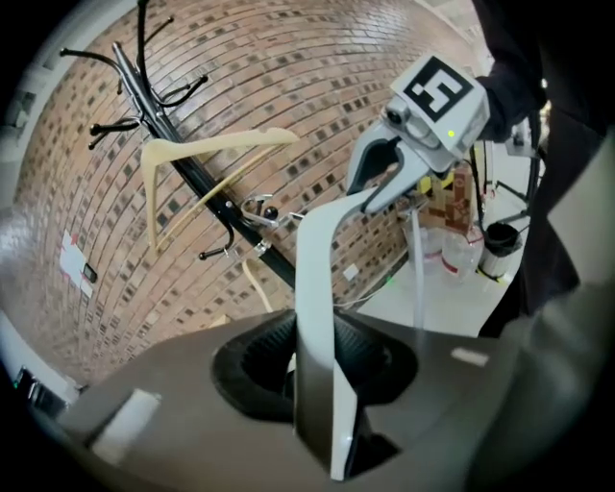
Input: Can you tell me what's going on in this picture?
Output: A fisheye view shows a grey gripper with a black-and-white square marker at a curved white band, with a brick wall and a black coat rack behind it.
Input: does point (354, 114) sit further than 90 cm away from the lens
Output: No
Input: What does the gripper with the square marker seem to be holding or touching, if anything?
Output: It is at the top end of a curved white band.
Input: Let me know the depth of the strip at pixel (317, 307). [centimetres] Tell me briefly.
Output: Relative to the camera, the strip at pixel (317, 307) sits at a depth of 9.5 cm.
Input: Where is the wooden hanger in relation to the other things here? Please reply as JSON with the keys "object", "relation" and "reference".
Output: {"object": "wooden hanger", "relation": "on", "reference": "black coat rack"}
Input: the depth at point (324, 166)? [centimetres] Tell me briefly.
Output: In camera coordinates, point (324, 166) has a depth of 57.0 cm.
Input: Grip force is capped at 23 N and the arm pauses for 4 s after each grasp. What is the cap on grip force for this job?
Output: The grip force is capped at 23 N.
